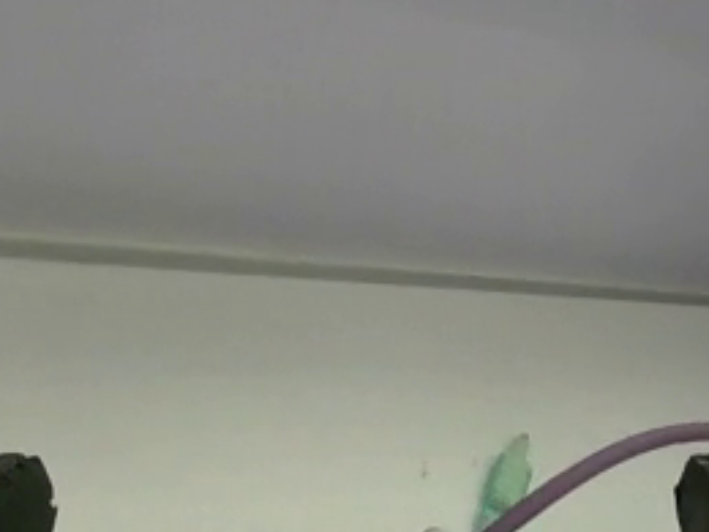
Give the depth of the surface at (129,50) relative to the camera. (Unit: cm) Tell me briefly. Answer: About 68.6 cm.
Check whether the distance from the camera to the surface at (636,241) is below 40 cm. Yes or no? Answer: No
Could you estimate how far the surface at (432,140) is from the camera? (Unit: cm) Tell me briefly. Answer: Around 81.2 cm.
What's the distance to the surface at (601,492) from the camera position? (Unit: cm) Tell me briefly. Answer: 73.3 cm or so.
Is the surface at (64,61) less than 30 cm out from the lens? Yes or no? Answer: No
